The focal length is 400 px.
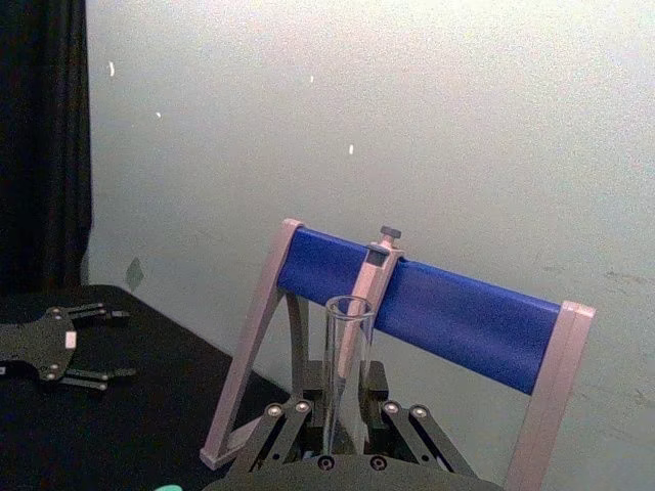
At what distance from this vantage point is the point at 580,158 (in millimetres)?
363

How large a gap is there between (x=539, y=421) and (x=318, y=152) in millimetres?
391

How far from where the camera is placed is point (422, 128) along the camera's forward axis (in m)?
0.45

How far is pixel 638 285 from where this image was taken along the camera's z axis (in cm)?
34.7

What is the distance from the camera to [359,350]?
13.8cm

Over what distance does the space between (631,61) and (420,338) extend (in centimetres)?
29.3

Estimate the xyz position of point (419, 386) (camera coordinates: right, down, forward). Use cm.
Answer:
(11.2, 16.7, 47.7)

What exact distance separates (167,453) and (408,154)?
1.412ft

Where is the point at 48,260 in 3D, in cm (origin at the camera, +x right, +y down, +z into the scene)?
(-61.8, 3.3, 89.3)

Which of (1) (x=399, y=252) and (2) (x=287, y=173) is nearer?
(1) (x=399, y=252)

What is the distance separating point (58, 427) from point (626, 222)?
0.62m

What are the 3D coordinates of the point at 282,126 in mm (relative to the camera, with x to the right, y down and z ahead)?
(-59, -169, 570)

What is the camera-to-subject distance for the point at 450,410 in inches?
17.99

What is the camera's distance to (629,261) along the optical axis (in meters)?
0.35

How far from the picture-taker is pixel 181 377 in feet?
1.92

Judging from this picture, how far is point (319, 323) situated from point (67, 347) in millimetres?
300

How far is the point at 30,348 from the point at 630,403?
54.0cm

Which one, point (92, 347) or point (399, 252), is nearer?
point (399, 252)

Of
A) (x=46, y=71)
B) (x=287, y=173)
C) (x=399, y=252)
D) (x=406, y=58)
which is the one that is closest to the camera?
(x=399, y=252)

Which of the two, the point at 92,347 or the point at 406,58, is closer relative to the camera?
the point at 406,58

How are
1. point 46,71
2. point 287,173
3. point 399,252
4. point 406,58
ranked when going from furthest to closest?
1. point 46,71
2. point 287,173
3. point 406,58
4. point 399,252

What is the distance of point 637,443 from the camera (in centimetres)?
35.6

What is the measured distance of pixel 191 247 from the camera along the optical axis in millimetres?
719
